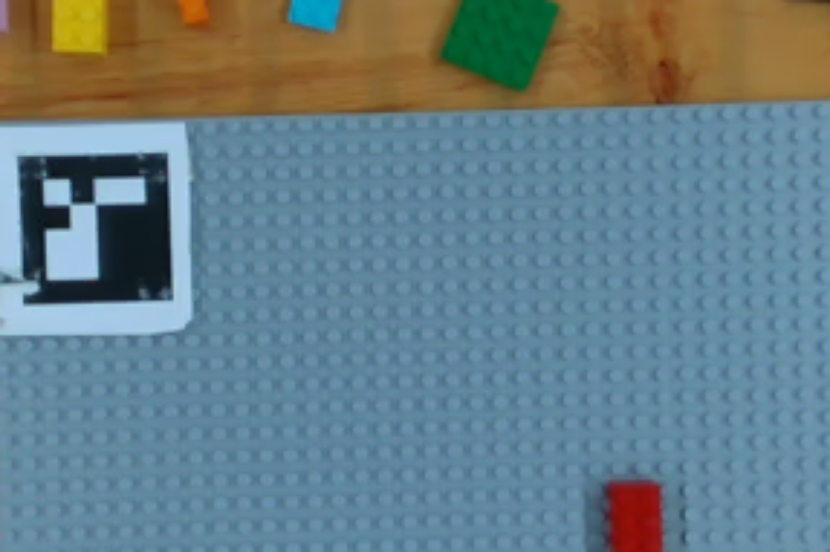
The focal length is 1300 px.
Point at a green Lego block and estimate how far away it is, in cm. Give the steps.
Pixel: (493, 41)
Edges: (459, 15), (542, 48)
Apparent span = √((542 - 459)² + (48 - 15)²) = 89 px
Physical span ≈ 3.0 cm
Depth = focal length · physical span / apparent span = 1300 · 3.0 / 89 = 43.8 cm
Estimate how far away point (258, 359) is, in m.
0.433
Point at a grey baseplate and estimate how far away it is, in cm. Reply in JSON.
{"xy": [539, 302], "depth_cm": 43.4}
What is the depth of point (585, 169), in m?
0.433
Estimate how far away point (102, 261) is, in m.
0.430
